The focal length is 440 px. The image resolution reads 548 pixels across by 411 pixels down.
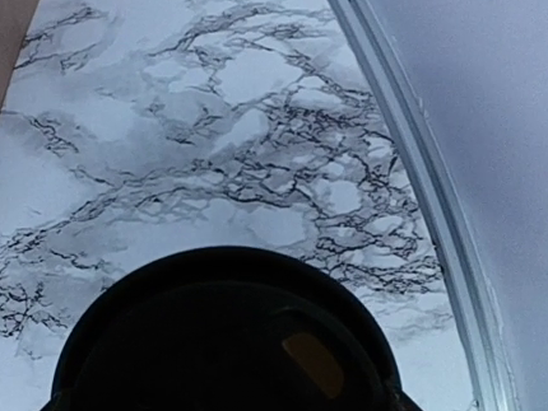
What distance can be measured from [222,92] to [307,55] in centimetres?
6.9

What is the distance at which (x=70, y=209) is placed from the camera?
0.767 ft

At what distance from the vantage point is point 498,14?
0.795 feet

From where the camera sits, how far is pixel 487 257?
29.2 centimetres

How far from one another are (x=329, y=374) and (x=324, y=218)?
17.0 cm

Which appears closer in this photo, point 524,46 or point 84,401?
point 84,401

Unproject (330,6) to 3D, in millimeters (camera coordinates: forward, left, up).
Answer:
(319, -47, 154)

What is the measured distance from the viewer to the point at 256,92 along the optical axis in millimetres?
279

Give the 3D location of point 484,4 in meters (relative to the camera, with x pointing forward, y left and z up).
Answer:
(0.251, -0.144, 0.131)

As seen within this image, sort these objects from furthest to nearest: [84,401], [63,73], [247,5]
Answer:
[247,5] > [63,73] > [84,401]

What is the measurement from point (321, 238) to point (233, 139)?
3.14 inches

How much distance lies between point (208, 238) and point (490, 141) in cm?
20.1

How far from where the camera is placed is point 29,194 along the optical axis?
23.1 centimetres

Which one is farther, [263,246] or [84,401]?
[263,246]

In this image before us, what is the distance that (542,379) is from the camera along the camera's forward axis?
0.253m

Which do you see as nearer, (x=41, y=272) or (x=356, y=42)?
(x=41, y=272)

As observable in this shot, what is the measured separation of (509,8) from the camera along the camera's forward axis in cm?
23.1

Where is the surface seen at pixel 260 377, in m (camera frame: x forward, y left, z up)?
(0.091, 0.002, -0.037)

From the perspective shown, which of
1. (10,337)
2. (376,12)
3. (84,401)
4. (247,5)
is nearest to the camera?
(84,401)

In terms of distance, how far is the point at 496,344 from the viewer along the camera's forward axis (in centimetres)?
26.8

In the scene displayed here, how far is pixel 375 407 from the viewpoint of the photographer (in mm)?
91

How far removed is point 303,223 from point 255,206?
0.098 ft

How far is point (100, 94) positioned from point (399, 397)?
0.810 feet
